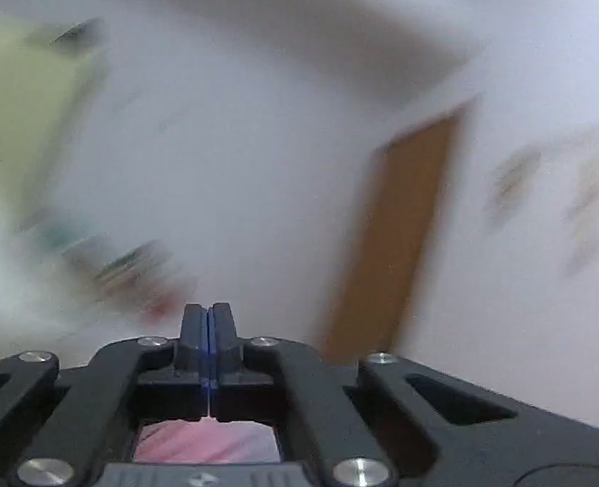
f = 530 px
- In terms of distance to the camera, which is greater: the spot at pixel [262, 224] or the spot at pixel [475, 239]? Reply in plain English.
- Depth comparison of the spot at pixel [262, 224] and the spot at pixel [475, 239]: the farther is the spot at pixel [262, 224].
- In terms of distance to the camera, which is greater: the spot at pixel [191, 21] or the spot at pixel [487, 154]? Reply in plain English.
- Depth comparison of the spot at pixel [191, 21] and the spot at pixel [487, 154]: the farther is the spot at pixel [191, 21].
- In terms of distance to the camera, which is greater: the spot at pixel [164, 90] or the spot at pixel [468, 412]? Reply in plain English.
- Depth comparison of the spot at pixel [164, 90] and the spot at pixel [468, 412]: the farther is the spot at pixel [164, 90].
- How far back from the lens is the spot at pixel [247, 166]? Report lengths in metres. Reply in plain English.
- From the lens, the spot at pixel [247, 166] is about 2.81m away.
